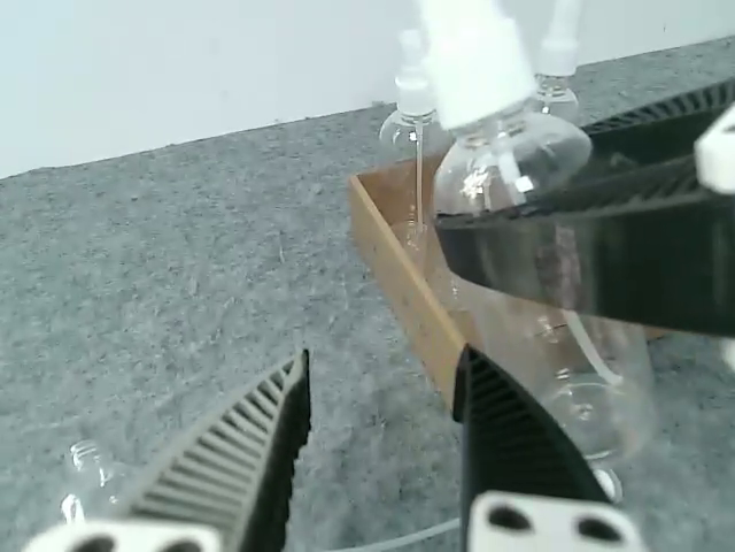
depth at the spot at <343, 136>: 461 mm.
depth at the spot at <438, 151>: 302 mm.
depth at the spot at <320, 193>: 403 mm.
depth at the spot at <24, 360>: 295 mm.
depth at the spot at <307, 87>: 465 mm.
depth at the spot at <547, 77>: 301 mm.
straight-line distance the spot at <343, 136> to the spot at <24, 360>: 296 mm.
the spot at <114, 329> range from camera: 310 mm.
